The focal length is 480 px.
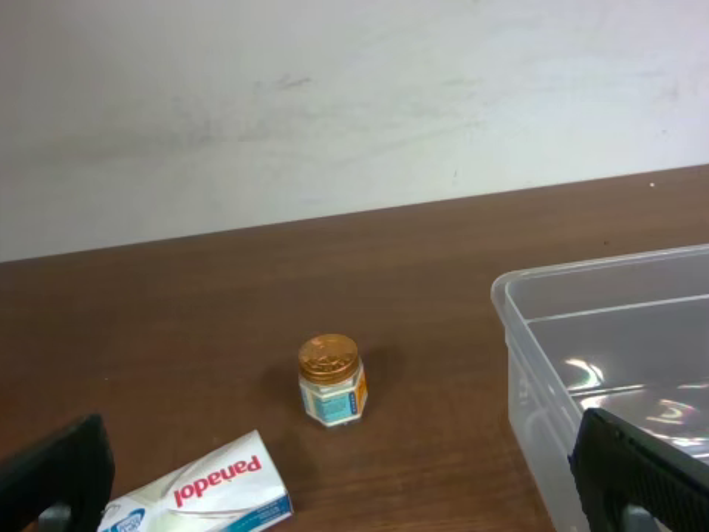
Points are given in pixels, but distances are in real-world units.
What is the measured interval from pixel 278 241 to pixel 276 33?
0.240 m

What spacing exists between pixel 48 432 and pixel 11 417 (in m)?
0.046

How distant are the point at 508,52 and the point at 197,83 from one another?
0.368 metres

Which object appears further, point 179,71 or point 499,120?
point 499,120

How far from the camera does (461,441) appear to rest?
30.0 cm

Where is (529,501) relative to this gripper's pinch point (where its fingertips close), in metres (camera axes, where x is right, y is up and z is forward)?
(0.097, -0.093, 0.164)

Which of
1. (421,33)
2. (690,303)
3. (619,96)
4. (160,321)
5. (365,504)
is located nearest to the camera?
(365,504)

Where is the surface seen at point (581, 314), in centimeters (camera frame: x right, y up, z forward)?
(13.5, -2.9, 28.6)

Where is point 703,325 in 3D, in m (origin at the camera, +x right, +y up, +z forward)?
(0.217, -0.037, 0.298)

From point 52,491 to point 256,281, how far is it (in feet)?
1.455

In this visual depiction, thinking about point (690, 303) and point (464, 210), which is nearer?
point (690, 303)

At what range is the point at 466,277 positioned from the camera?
467 millimetres

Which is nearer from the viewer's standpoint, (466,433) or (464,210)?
(466,433)

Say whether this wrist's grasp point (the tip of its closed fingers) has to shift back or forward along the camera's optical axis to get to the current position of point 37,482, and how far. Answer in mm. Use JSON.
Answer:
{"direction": "back", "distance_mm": 23}

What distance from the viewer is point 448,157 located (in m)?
0.619

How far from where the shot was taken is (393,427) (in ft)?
1.036

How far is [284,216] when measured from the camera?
0.643m

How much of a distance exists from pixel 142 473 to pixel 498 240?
401 mm

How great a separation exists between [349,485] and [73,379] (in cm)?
27.1

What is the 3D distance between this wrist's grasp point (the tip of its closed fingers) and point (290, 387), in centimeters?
27.8

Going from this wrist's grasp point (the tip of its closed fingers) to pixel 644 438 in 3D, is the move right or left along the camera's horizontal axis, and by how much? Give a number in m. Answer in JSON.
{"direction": "right", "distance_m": 0.050}

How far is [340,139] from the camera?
1.973ft

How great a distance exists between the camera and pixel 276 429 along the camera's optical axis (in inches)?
12.89

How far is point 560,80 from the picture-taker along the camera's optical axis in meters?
0.582

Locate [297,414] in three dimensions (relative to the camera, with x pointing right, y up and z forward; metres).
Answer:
(-0.040, -0.105, 0.337)

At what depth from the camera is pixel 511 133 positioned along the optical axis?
0.609m

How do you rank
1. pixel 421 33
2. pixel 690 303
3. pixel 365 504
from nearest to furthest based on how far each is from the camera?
pixel 365 504 → pixel 690 303 → pixel 421 33
